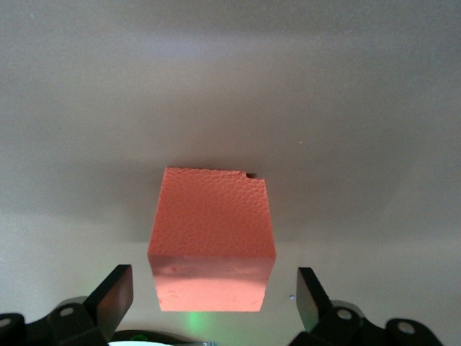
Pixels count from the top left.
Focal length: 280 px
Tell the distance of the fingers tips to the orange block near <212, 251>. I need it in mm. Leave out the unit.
44
